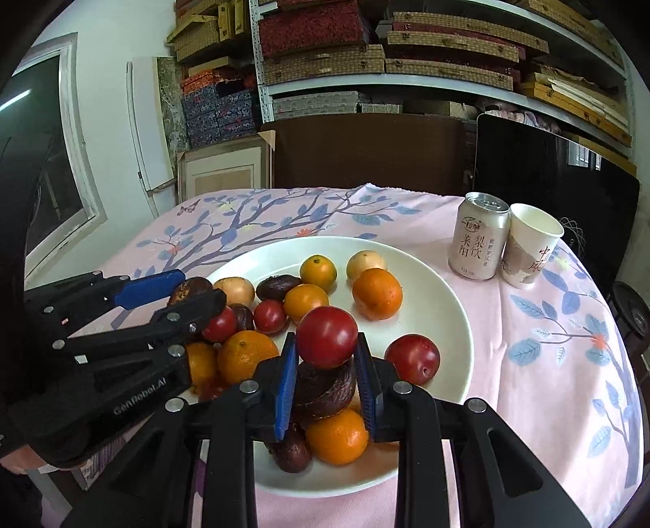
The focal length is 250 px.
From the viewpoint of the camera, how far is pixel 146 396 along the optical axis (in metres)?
0.06

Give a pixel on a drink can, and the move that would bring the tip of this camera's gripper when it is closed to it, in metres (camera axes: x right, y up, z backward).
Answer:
(479,242), offset (0.162, 0.073, -0.100)

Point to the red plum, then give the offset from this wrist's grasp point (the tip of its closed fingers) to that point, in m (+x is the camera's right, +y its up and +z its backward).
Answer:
(327, 342), offset (-0.001, 0.007, 0.021)

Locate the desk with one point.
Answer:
[569, 325]

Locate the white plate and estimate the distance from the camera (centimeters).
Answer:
(455, 309), 18.8 centimeters

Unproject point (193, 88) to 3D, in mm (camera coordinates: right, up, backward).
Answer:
(-792, 1116, -1007)

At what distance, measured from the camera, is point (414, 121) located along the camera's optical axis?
0.80m

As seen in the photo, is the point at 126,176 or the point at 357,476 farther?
the point at 126,176

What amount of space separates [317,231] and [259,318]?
19.3 cm

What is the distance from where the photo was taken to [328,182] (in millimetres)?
1054

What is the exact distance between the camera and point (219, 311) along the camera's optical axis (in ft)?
0.48

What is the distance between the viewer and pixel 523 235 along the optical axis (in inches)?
7.97

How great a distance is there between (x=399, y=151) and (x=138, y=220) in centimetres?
137.1

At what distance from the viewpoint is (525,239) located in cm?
20.1

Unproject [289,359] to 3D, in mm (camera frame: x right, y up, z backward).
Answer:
(-16, -34, -100)

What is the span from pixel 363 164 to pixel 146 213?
1.20 m

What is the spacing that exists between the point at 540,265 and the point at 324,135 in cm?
98.1

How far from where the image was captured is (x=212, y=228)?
0.41m

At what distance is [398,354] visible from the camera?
0.514 feet

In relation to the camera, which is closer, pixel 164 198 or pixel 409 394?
pixel 409 394

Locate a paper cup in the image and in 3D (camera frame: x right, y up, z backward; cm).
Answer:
[530, 250], at (21.8, 2.8, -20.1)

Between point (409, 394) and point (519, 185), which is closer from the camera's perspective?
point (409, 394)
